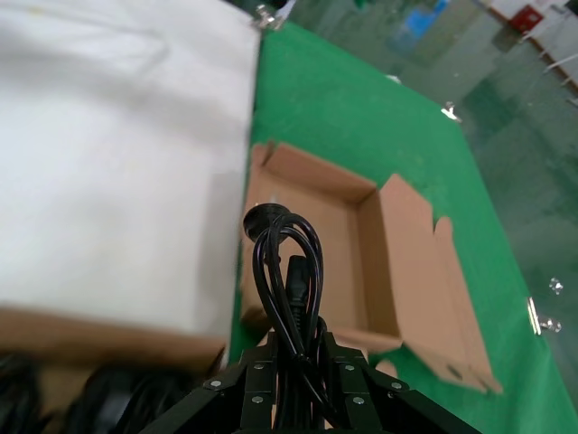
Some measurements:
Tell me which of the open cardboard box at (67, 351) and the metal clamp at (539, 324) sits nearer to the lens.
open cardboard box
